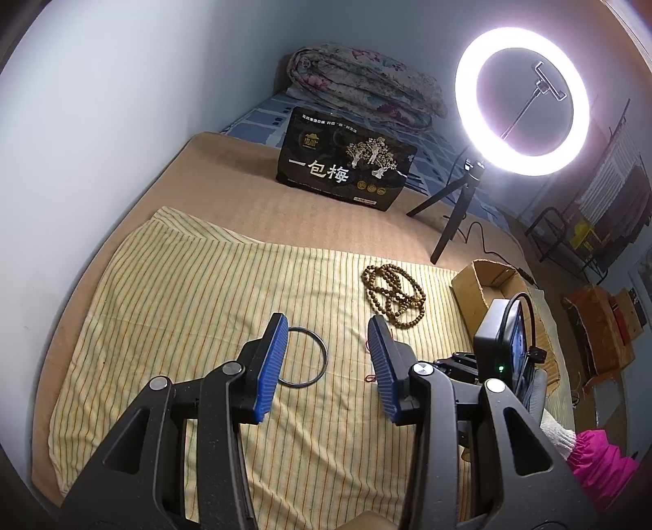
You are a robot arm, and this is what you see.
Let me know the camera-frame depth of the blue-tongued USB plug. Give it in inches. I can't answer that: there isn't a blue-tongued USB plug in the photo.
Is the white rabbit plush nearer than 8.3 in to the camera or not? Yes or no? I don't see any white rabbit plush in this image.
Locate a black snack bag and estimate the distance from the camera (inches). (346, 159), 16.9 in
